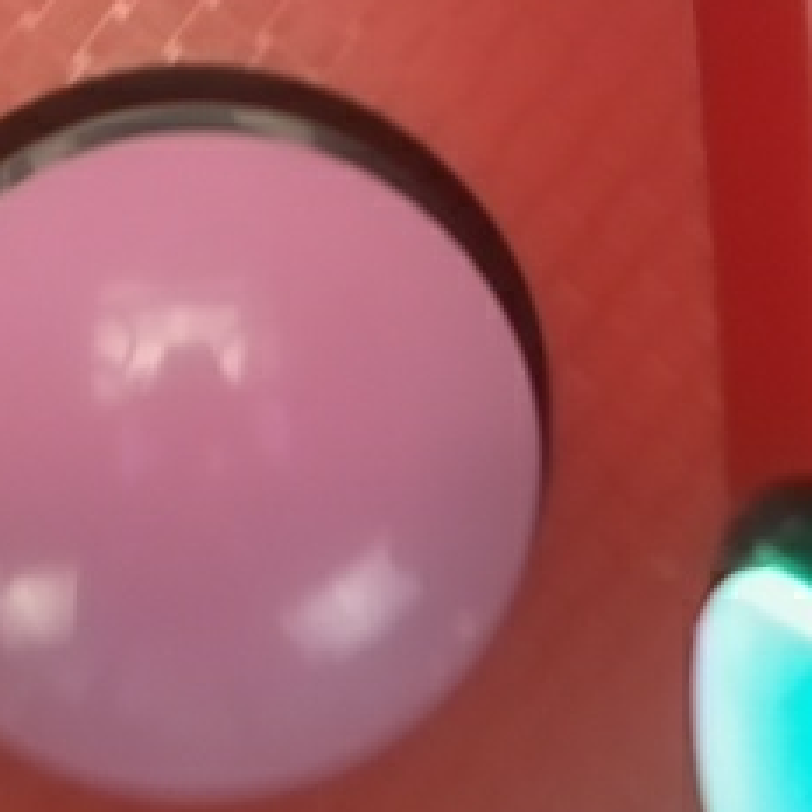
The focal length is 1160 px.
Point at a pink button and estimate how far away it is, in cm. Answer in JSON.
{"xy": [197, 474], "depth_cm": 12.1}
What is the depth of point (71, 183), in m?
0.119
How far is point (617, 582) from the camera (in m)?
0.166
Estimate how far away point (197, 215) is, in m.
0.120
